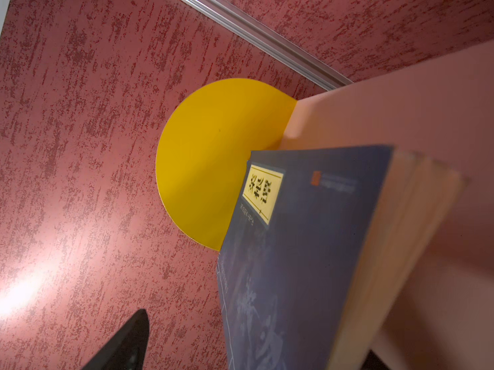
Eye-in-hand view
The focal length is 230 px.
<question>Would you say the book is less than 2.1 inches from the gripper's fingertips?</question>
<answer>Yes.</answer>
